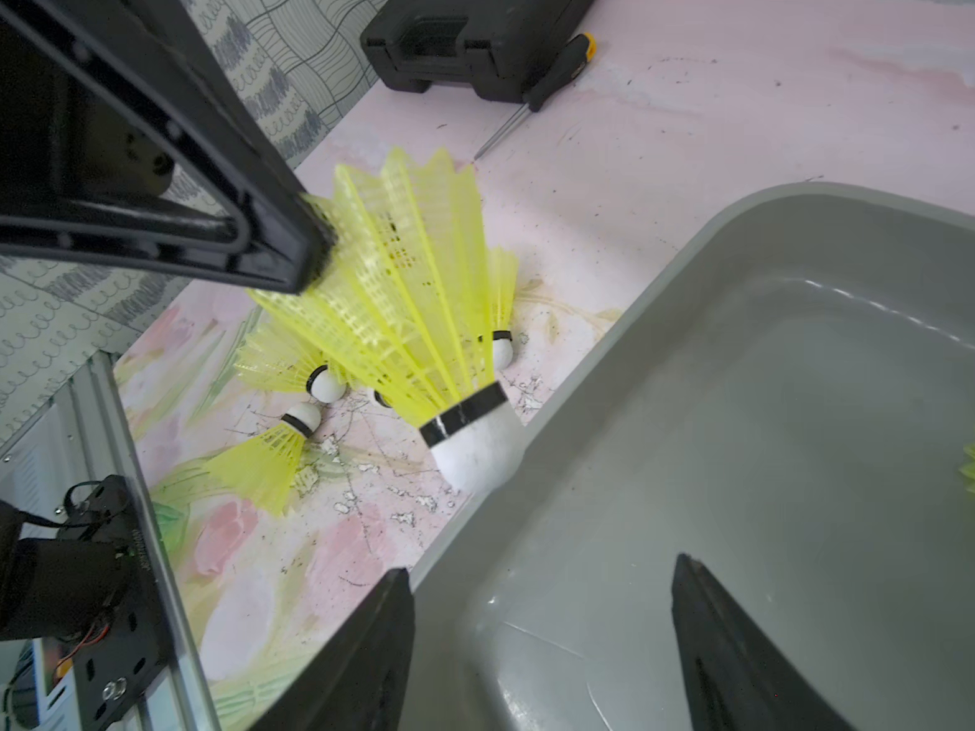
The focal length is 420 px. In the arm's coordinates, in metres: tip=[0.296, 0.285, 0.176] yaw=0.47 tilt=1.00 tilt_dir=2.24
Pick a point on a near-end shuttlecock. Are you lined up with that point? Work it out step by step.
Near-end shuttlecock: pixel (277, 361)
Going straight down, the gripper lands at: (626, 595)
Offset right in the picture ≈ -0.263 m
Offset up in the picture ≈ 0.153 m
Picture right, in the arm's axes = (cos(yaw), sin(yaw)) = (cos(0.47), sin(0.47)) = (0.892, 0.453)
Picture up, in the arm's axes = (-sin(yaw), cos(yaw)) = (-0.453, 0.892)
Move = offset right × picture right + offset up × picture up = -0.263 × (0.892, 0.453) + 0.153 × (-0.453, 0.892) = (-0.304, 0.017) m
Goal = tip + move = (0.296, 0.285) + (-0.304, 0.017) = (-0.008, 0.302) m
Length of the move = √((-0.304)² + 0.017²) = 0.304 m
Lined up (within 0.02 m)? 0.304 ≥ 0.02, so no
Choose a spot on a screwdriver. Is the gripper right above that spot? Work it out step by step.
Screwdriver: pixel (575, 53)
Going straight down, the gripper lands at: (626, 595)
Offset right in the picture ≈ -0.005 m
Offset up in the picture ≈ 0.431 m
Picture right, in the arm's axes = (cos(yaw), sin(yaw)) = (cos(0.47), sin(0.47)) = (0.892, 0.453)
Picture up, in the arm's axes = (-sin(yaw), cos(yaw)) = (-0.453, 0.892)
Move = offset right × picture right + offset up × picture up = -0.005 × (0.892, 0.453) + 0.431 × (-0.453, 0.892) = (-0.200, 0.382) m
Goal = tip + move = (0.296, 0.285) + (-0.200, 0.382) = (0.096, 0.667) m
Length of the move = √((-0.200)² + 0.382²) = 0.431 m
Lined up (within 0.02 m)? 0.431 ≥ 0.02, so no
